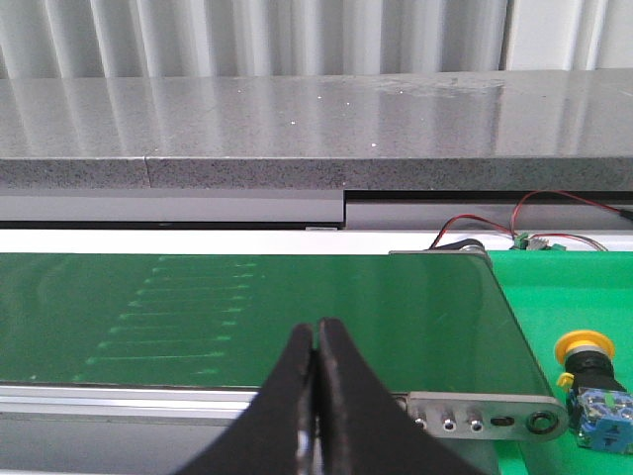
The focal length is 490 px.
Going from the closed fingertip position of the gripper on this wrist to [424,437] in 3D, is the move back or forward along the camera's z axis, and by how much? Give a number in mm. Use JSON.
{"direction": "back", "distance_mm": 48}

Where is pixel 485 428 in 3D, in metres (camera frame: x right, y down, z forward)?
(0.089, 0.105, 0.255)

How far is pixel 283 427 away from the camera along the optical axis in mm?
71

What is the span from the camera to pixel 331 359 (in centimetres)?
9.2

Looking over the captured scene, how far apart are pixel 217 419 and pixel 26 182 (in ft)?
1.463

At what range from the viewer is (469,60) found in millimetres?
1003

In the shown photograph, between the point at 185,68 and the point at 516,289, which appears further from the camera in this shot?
the point at 185,68

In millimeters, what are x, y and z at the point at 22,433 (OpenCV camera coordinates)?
(-171, 122, 289)

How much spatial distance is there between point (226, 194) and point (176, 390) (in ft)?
1.117

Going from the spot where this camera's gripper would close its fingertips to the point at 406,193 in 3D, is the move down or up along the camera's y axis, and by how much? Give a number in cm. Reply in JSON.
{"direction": "up", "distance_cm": 7.0}

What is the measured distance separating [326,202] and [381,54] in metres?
0.557

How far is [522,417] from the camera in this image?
0.252m

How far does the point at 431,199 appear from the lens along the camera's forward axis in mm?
578

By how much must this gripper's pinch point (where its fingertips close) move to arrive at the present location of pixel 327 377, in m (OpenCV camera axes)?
(0.000, -0.005, -0.028)

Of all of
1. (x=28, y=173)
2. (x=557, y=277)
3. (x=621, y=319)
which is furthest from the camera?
(x=28, y=173)

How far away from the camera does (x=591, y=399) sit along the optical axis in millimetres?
305

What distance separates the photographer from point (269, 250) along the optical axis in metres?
0.543

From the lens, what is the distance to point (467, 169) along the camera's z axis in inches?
20.85

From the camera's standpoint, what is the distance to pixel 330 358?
93 mm

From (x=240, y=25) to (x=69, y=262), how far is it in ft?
2.465

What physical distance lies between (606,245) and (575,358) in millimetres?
246

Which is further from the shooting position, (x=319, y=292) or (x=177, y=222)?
(x=177, y=222)

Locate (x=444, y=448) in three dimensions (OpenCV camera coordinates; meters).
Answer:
(0.018, 0.030, 0.066)

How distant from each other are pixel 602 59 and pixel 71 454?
1.106m

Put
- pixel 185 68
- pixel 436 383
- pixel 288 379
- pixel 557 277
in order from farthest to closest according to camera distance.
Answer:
pixel 185 68 → pixel 557 277 → pixel 436 383 → pixel 288 379

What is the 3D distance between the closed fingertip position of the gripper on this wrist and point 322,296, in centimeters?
22.5

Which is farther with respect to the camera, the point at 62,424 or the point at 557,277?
the point at 557,277
